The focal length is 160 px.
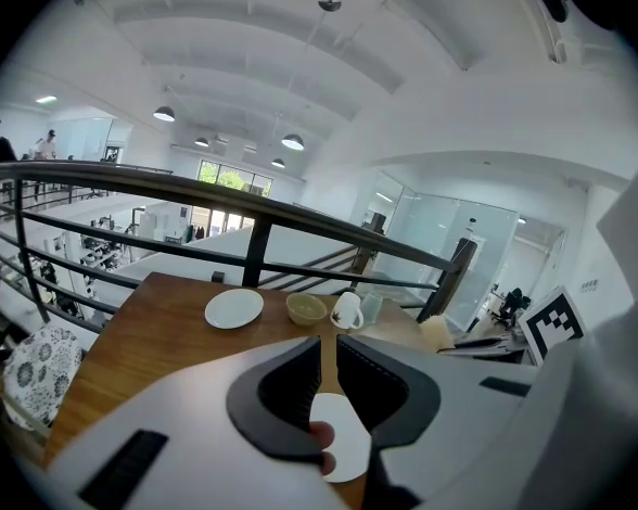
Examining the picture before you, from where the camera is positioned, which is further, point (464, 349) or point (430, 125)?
point (430, 125)

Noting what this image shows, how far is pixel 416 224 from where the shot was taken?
3.885 metres

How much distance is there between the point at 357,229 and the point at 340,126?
4137 mm

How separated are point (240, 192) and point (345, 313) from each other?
18.70 inches

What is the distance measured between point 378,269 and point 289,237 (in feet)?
9.803

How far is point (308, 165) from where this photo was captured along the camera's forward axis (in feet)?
16.877

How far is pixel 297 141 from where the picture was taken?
9.742 feet

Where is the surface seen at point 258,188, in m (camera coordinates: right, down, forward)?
(-1.938, -2.147, 4.919)

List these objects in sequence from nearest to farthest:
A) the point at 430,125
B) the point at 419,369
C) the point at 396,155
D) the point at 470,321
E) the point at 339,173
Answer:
the point at 419,369 → the point at 430,125 → the point at 396,155 → the point at 470,321 → the point at 339,173

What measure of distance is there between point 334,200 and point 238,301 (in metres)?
3.778

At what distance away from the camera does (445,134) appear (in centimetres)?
132.8

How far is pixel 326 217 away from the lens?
1.903 feet

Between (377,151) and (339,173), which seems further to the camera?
(339,173)

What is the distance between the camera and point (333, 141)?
386.5 centimetres

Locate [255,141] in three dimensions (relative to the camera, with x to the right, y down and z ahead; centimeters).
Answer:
(-196.0, -347.4, 429.9)

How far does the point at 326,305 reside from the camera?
22.05 inches

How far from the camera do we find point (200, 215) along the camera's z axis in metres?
4.261

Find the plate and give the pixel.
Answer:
[344, 441]
